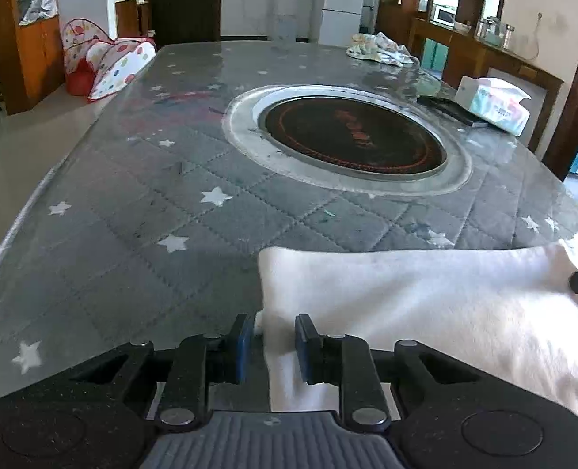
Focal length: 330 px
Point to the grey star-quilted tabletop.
column 138, row 220
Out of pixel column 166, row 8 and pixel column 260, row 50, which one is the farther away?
Pixel column 166, row 8.
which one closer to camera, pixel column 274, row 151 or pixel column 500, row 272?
Pixel column 500, row 272 is the nearer one.
